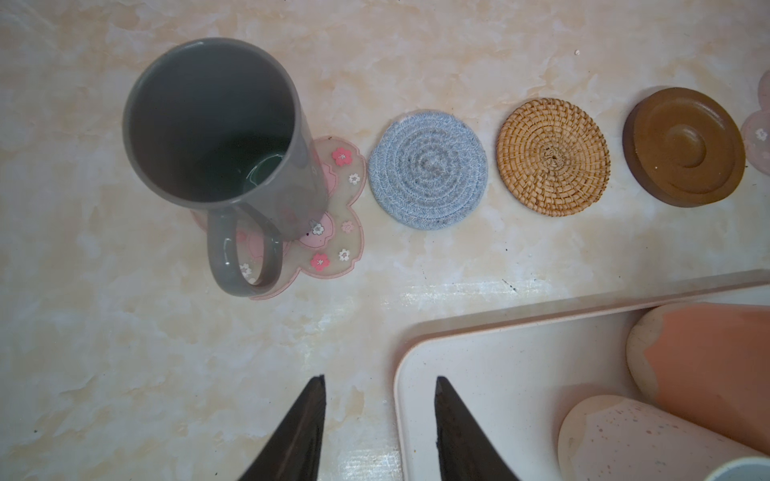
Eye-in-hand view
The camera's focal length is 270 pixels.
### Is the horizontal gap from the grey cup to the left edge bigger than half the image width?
No

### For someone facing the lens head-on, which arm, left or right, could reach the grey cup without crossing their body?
Right

